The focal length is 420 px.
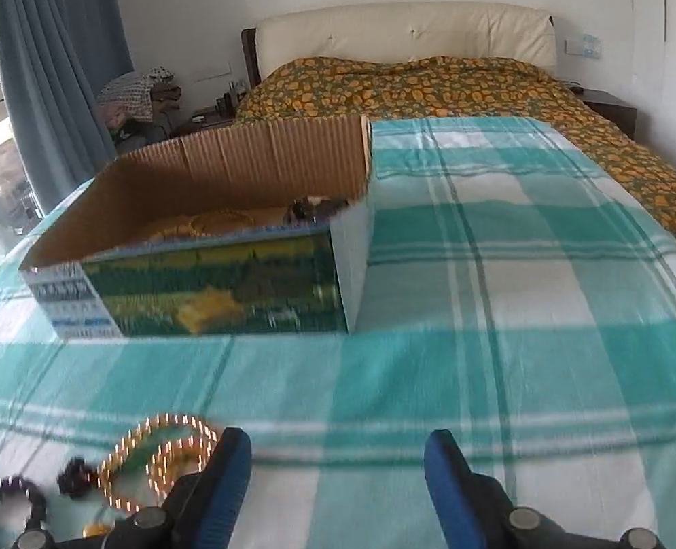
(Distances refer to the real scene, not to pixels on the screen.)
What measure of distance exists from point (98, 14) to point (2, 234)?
1512mm

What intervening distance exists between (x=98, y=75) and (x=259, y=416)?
2.566 metres

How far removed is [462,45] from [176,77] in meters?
1.681

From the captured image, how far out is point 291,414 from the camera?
22.6 cm

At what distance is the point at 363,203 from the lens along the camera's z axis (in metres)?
0.249

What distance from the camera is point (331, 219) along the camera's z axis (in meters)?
0.226

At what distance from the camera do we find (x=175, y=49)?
216.8cm

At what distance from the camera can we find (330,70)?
1.909 m

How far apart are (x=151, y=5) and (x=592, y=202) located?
267.0cm

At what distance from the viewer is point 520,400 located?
210 millimetres

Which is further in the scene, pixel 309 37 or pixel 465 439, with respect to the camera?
pixel 309 37

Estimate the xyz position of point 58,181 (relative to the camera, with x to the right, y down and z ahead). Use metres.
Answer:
(-1.216, -0.449, 1.506)

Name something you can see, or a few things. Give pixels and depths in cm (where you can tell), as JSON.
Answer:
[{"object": "gold bead strand", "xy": [161, 458]}, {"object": "cardboard box", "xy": [206, 291], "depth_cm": 26.1}, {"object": "black bead bracelet", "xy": [6, 511]}, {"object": "orange-patterned cover", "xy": [479, 86], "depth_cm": 179.7}]

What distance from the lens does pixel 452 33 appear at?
1.899m

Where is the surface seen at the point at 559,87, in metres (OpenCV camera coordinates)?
(1.135, -1.004, 1.799)

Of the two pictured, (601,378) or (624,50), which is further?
(624,50)

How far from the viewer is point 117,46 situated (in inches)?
82.20

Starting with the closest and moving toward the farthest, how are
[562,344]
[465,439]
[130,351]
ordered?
[465,439] → [562,344] → [130,351]
